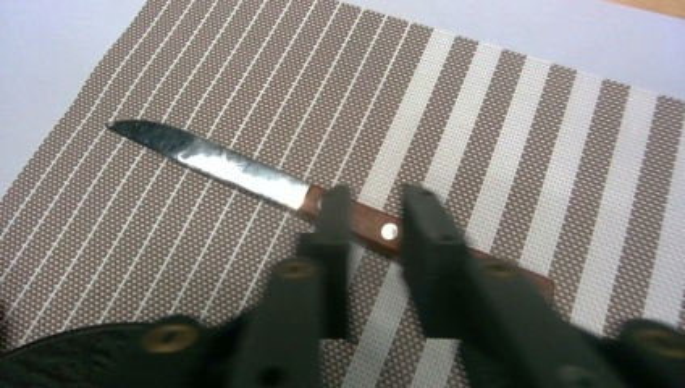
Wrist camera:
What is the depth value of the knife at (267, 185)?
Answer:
14.8 centimetres.
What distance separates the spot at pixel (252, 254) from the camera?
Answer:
Around 14.3 centimetres.
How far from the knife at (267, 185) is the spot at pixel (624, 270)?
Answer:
The distance is about 14.2 centimetres.
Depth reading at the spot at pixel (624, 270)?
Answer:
The depth is 13.0 centimetres.
